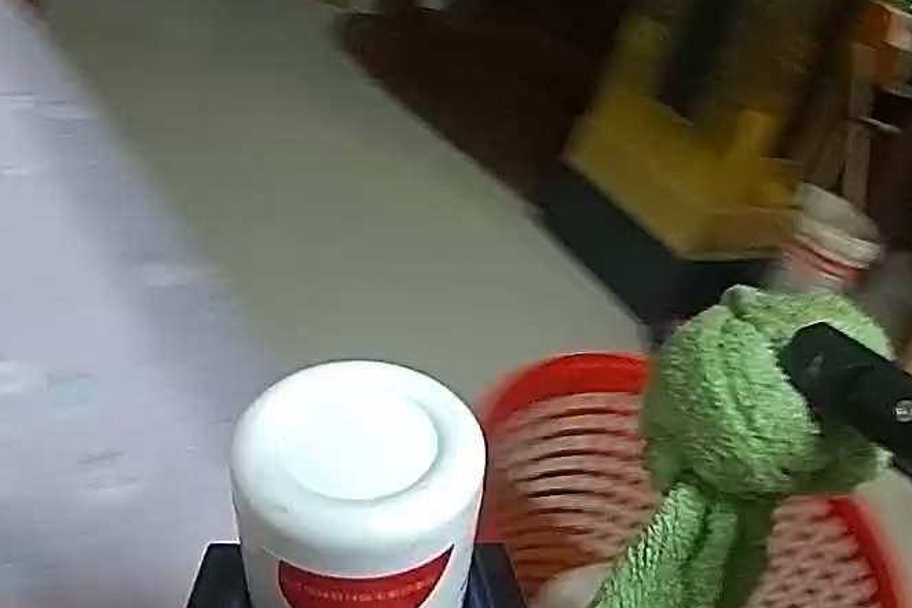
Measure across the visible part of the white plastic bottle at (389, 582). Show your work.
Actual size ≈ 2.8 cm
Edges: (246, 582), (469, 582)
Size in pixels = 469 − 246 = 223 px
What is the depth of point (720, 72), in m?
1.706
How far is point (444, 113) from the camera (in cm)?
263.3
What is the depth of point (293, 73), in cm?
273.4
